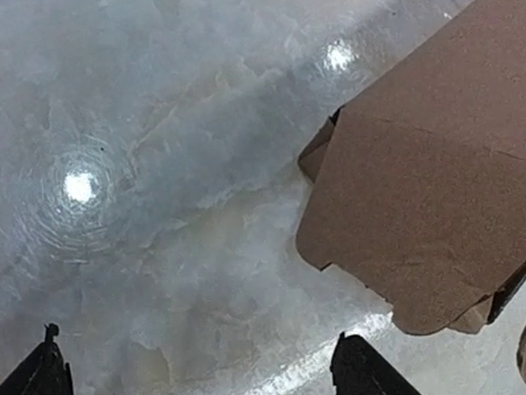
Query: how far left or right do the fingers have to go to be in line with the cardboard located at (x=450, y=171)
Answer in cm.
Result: Laterally, the cardboard located at (x=450, y=171) lies away from the gripper tips by 6.1 cm right.
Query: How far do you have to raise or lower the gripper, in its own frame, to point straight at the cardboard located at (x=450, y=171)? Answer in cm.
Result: The gripper's vertical error to the cardboard located at (x=450, y=171), expressed in its own frame, is 3.4 cm up.
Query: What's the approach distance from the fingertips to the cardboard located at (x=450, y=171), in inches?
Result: The approach-axis offset between the TCP and the cardboard located at (x=450, y=171) is 1.0 in.
